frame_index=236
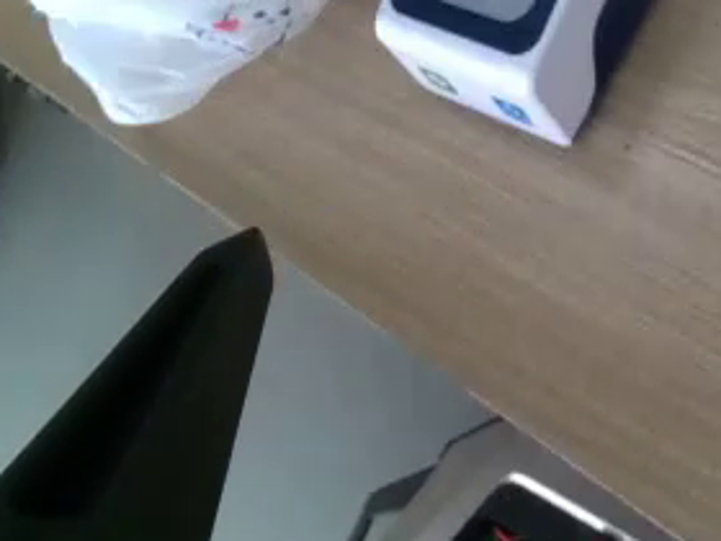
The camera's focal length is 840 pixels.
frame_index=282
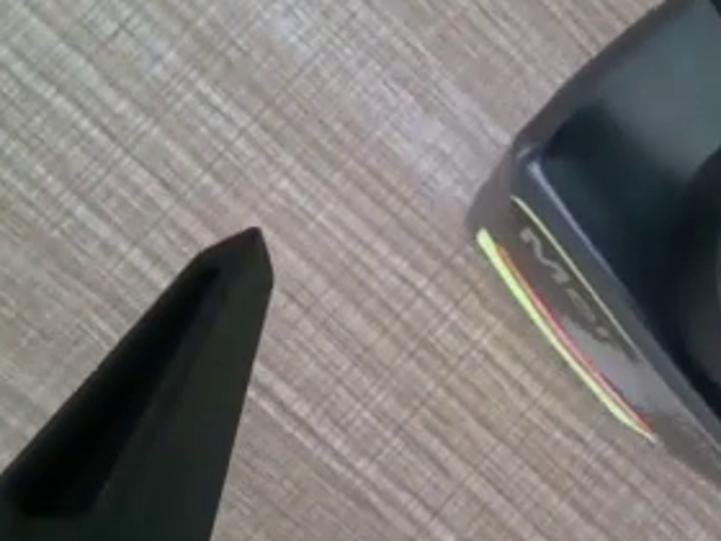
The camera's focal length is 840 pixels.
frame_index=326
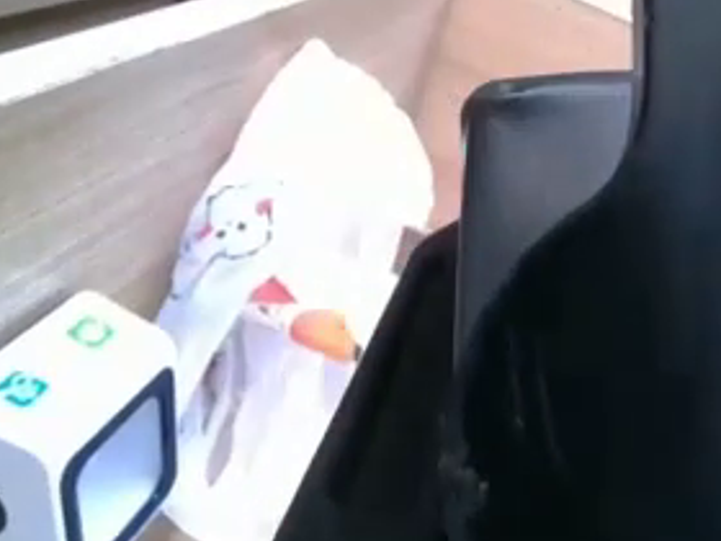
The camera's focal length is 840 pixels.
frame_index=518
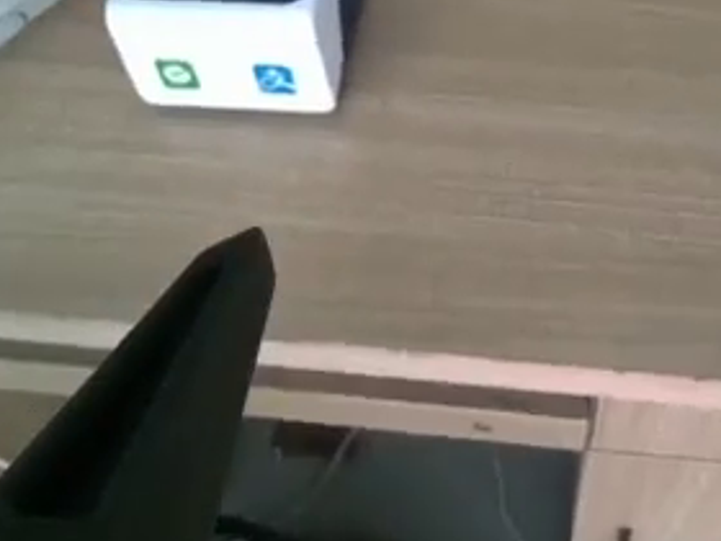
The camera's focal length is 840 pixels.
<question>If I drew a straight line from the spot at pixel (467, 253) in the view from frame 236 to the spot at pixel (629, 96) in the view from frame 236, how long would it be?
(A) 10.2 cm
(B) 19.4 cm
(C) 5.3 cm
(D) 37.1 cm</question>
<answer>(A)</answer>
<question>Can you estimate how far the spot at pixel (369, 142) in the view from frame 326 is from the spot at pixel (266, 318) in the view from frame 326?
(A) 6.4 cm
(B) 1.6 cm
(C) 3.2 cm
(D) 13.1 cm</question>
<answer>(D)</answer>
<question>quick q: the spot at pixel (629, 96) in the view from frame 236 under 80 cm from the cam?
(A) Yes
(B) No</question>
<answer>(A)</answer>
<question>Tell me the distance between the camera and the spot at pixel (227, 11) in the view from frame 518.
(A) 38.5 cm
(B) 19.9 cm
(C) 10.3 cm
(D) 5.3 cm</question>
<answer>(A)</answer>
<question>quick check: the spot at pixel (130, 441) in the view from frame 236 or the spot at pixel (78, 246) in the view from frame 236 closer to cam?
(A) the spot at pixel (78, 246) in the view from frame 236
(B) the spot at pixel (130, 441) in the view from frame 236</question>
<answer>(B)</answer>
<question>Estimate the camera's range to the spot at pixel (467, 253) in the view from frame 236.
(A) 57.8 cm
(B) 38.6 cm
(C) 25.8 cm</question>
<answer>(B)</answer>
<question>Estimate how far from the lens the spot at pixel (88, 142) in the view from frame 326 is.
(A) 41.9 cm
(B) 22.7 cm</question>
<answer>(A)</answer>
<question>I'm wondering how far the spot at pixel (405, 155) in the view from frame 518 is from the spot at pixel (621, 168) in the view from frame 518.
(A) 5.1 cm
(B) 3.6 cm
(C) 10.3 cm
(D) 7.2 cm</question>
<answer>(C)</answer>
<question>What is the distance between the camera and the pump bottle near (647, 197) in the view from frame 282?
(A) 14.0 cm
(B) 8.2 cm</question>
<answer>(B)</answer>
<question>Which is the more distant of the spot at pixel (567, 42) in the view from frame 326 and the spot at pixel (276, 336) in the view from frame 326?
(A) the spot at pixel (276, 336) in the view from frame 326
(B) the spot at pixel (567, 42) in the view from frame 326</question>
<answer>(B)</answer>
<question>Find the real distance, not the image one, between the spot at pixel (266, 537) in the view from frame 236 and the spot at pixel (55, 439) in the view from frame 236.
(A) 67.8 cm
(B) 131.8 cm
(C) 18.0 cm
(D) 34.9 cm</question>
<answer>(B)</answer>
